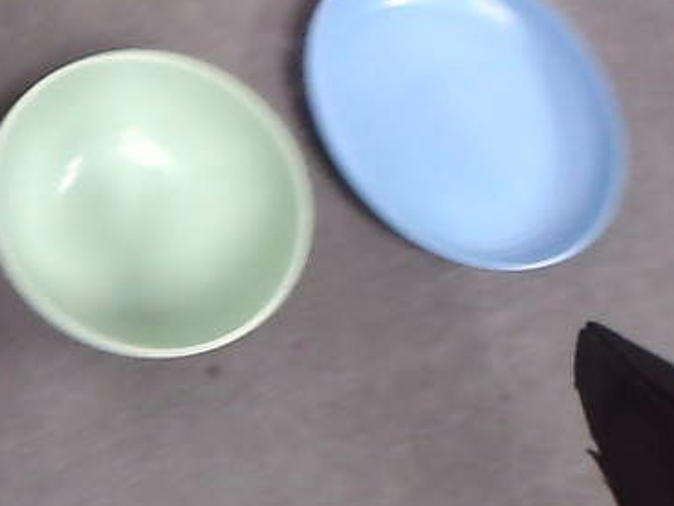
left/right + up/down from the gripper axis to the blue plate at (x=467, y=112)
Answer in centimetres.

Go 11.4cm right and 7.9cm down.

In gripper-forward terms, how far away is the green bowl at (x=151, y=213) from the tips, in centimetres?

The green bowl at (x=151, y=213): 25.3cm.

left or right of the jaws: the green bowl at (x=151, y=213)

Left, judging by the image.

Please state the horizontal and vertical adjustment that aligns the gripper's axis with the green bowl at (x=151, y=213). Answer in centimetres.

Move the gripper 5.8cm left and 9.4cm down.

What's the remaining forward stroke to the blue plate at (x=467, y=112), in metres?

0.362m or so.

